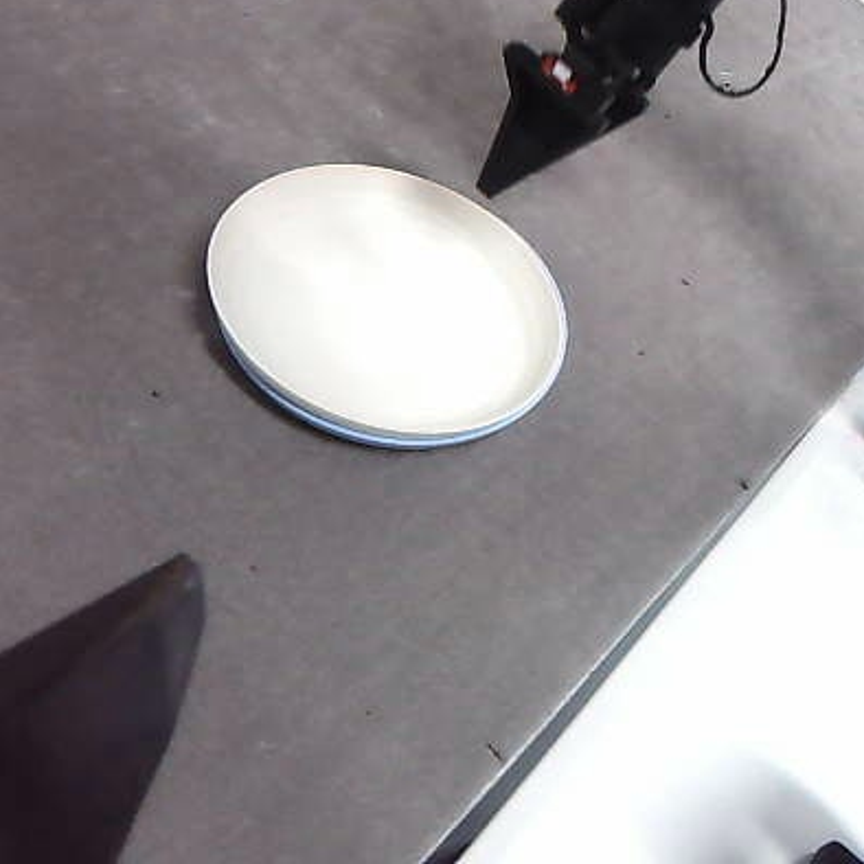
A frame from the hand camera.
1. Tell me the width of the white plate seen at x=380, y=303 in the real world.
20.4 cm
